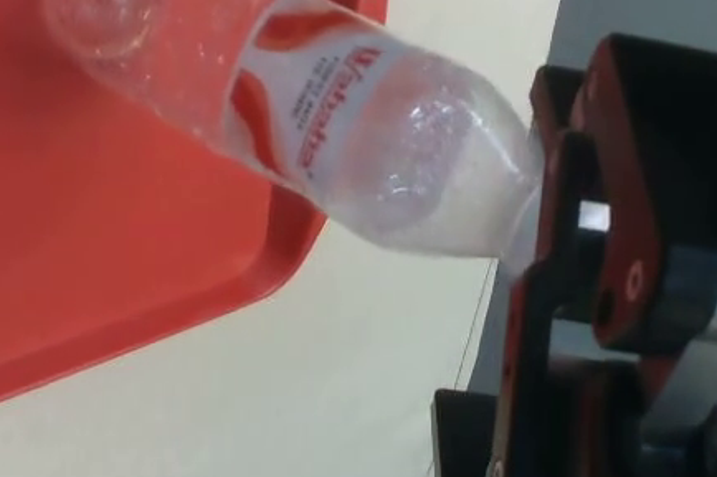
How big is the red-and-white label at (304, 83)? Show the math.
True span ≈ 5.5 cm
Edge pixels: (256, 167), (346, 11)
Span in the image = sqrt((346 - 256)^2 + (167 - 11)^2) = 180 px
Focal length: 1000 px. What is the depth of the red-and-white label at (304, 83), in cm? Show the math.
Depth = focal length * true span / span in the image = 1000 * 5.5 / 180 = 30.6 cm
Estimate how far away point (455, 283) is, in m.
0.73
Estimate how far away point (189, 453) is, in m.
0.58
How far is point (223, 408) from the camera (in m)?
0.59
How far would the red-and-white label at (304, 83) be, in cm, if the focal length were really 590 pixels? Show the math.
Depth = focal length * true span / span in the image = 590 * 5.5 / 180 = 18.0 cm
